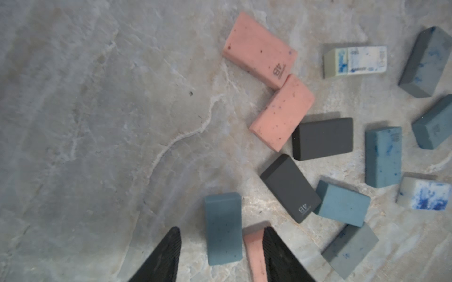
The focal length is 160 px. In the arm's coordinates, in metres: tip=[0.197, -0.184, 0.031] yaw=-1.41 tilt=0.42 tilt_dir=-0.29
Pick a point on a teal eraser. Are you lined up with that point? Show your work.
Teal eraser: at (224, 244)
Where the gripper would land: (220, 222)
Gap right in the image ~ 0.003 m
Gap up in the image ~ -0.015 m
Image right, in the arm's axes = (cos(yaw), sin(yaw)) = (cos(-1.41), sin(-1.41)) = (0.160, -0.987)
Image up, in the arm's axes = (-sin(yaw), cos(yaw)) = (0.987, 0.160)
Move = gap right * image right + gap up * image up = 0.003 * (0.160, -0.987) + (-0.015) * (0.987, 0.160) = (-0.014, -0.005) m
Target = tip + move = (0.197, -0.184) + (-0.014, -0.005) = (0.183, -0.189) m
Length of the move = sqrt((-0.014)**2 + (-0.005)**2) = 0.015 m
Lined up (within 0.02 m)? 0.015 < 0.02, so yes
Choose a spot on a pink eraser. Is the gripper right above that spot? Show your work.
Pink eraser: at (253, 251)
Where the gripper would land: (220, 222)
Gap right in the image ~ 0.024 m
Gap up in the image ~ -0.023 m
Image right, in the arm's axes = (cos(yaw), sin(yaw)) = (cos(-1.41), sin(-1.41)) = (0.160, -0.987)
Image up, in the arm's axes = (-sin(yaw), cos(yaw)) = (0.987, 0.160)
Move = gap right * image right + gap up * image up = 0.024 * (0.160, -0.987) + (-0.023) * (0.987, 0.160) = (-0.019, -0.027) m
Target = tip + move = (0.197, -0.184) + (-0.019, -0.027) = (0.178, -0.211) m
Length of the move = sqrt((-0.019)**2 + (-0.027)**2) = 0.033 m
Lined up (within 0.02 m)? 0.033 >= 0.02, so no
